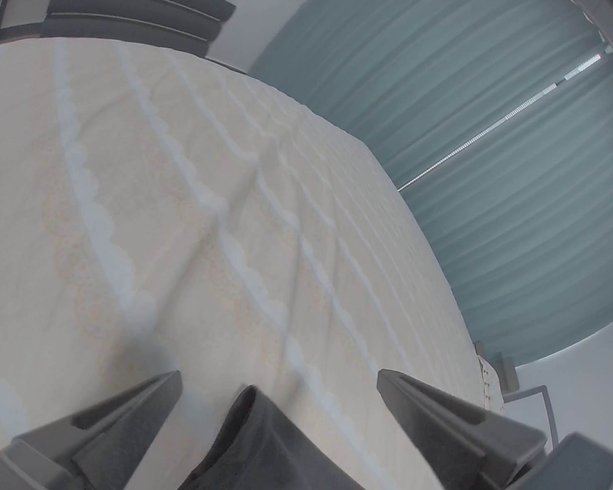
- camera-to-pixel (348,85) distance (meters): 1.36
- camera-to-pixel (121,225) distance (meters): 0.09
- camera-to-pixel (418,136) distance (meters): 1.26
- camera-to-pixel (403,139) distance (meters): 1.30
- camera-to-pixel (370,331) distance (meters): 0.22
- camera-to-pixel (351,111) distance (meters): 1.40
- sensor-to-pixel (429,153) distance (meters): 1.25
